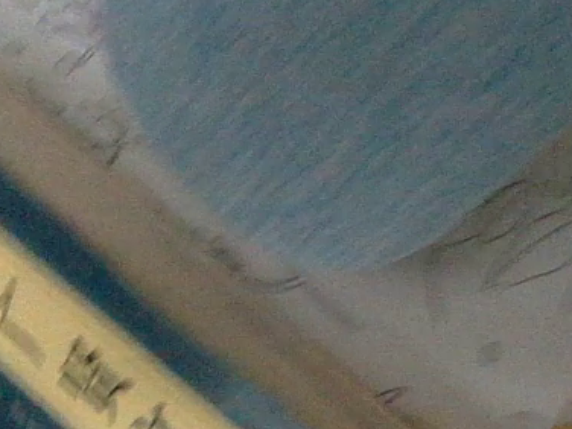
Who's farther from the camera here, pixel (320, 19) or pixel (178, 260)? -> pixel (178, 260)
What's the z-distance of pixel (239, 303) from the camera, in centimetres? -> 10.8
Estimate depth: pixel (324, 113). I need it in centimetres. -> 6.8
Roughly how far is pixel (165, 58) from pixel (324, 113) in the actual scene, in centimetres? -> 2.4
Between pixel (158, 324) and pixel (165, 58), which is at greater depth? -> pixel (158, 324)
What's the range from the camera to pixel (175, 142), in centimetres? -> 8.1
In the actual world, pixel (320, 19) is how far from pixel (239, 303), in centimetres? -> 5.8
